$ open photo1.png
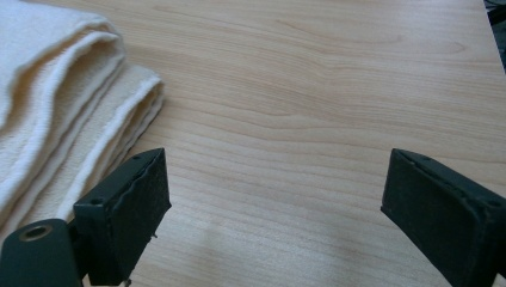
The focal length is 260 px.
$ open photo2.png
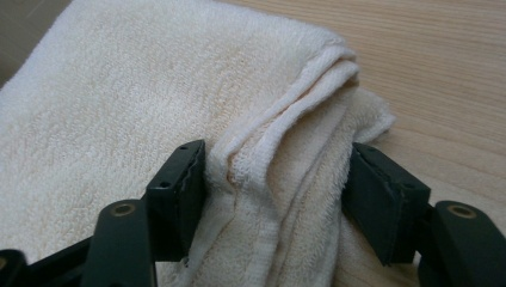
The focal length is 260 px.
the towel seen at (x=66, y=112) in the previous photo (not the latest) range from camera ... 4.7 inches.
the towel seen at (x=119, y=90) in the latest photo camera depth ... 4.6 inches.
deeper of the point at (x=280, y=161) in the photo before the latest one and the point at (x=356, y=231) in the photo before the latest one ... The point at (x=280, y=161) in the photo before the latest one.
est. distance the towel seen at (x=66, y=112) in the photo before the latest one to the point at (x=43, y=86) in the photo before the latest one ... 0.5 inches.
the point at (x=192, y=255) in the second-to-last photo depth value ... 4.7 inches.
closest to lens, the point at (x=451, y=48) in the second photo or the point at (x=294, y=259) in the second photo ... The point at (x=294, y=259) in the second photo.
